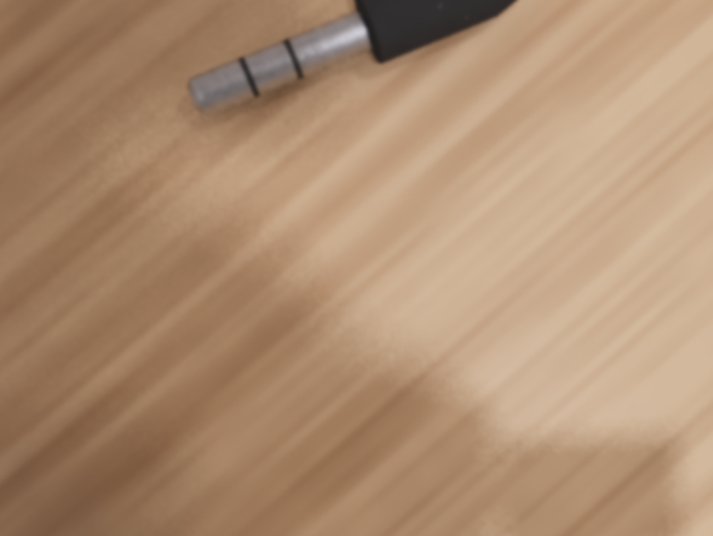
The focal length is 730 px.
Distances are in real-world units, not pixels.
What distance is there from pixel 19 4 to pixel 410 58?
0.209 feet

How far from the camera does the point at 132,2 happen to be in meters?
0.125

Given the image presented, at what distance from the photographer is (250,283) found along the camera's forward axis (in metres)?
0.123

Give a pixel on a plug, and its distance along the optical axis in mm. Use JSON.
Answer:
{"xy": [380, 23], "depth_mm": 114}

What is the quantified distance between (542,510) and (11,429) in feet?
0.297

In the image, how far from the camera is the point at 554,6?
0.415ft

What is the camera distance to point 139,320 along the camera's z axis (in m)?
0.123

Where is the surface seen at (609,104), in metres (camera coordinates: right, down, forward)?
(0.044, -0.028, 0.126)

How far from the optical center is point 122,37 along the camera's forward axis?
125 millimetres

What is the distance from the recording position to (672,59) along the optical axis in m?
0.127

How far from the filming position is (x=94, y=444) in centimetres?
12.2

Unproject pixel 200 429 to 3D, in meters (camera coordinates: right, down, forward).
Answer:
(-0.026, 0.027, 0.122)

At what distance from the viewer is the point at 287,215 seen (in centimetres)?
12.4
